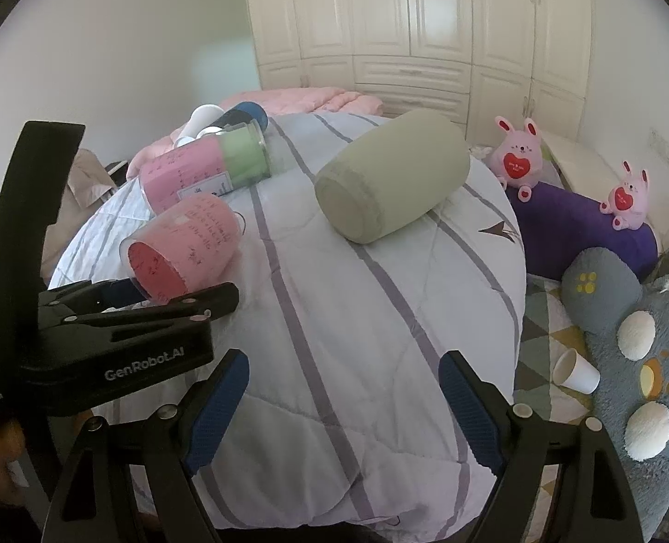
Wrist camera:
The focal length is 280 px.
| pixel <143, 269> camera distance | 5.8 inches |
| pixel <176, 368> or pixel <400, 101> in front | pixel <176, 368> |
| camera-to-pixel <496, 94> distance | 52.3 inches |
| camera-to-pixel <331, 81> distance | 67.8 inches |
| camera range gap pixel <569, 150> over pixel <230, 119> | 24.9 inches |
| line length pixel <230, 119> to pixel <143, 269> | 9.9 inches |
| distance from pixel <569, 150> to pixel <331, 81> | 63.2 inches |
